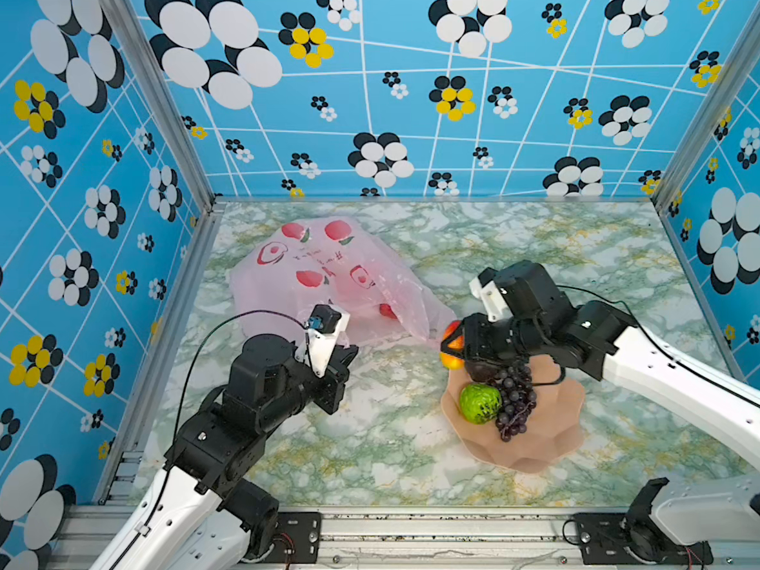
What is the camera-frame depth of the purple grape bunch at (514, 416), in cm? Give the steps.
Physical size ~ 9.3 cm
Edge pixels: (504, 442), (523, 391)
Size in pixels = sqrt((523 - 504)**2 + (442 - 391)**2) = 54 px
Focal length ~ 470 px
Depth = focal length * physical size / size in pixels = 470 * 9.3 / 54 = 80.9 cm
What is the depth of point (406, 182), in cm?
124.4
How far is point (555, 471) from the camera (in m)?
0.820
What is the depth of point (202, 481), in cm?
49.3
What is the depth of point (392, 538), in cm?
76.6
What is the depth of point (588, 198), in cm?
126.9
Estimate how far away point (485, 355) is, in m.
0.671
